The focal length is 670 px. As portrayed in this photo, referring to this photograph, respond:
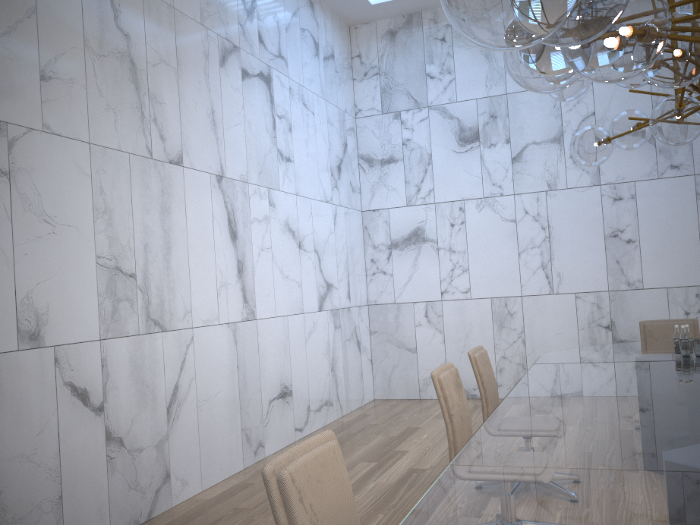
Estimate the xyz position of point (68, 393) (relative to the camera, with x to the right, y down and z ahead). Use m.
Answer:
(-1.65, 0.77, 3.98)

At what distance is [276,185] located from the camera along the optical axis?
6.70 m

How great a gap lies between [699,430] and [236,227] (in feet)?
13.8

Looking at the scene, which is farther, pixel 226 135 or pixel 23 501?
pixel 226 135

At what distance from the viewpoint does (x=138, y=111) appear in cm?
479

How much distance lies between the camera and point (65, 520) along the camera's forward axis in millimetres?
3878

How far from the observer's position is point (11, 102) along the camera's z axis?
12.4ft

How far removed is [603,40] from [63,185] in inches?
132

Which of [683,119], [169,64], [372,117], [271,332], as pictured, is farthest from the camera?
[372,117]

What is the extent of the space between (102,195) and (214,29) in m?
2.19

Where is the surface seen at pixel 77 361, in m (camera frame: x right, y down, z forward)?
(-1.64, 0.59, 4.06)

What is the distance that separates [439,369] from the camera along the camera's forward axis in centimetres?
372

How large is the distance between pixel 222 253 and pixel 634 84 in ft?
11.3

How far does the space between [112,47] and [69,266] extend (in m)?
1.57

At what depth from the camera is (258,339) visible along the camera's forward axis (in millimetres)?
6119

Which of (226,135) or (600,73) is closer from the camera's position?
(600,73)

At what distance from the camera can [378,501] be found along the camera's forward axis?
4.59 metres

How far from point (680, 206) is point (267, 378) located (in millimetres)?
4999

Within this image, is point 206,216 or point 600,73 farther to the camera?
point 206,216

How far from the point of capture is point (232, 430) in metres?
5.60

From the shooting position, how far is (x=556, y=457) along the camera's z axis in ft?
7.57

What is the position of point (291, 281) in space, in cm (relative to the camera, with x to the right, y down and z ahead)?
(-59, 20, 685)

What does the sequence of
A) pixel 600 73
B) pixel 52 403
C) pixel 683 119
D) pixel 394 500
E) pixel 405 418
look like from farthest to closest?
pixel 405 418
pixel 394 500
pixel 52 403
pixel 683 119
pixel 600 73
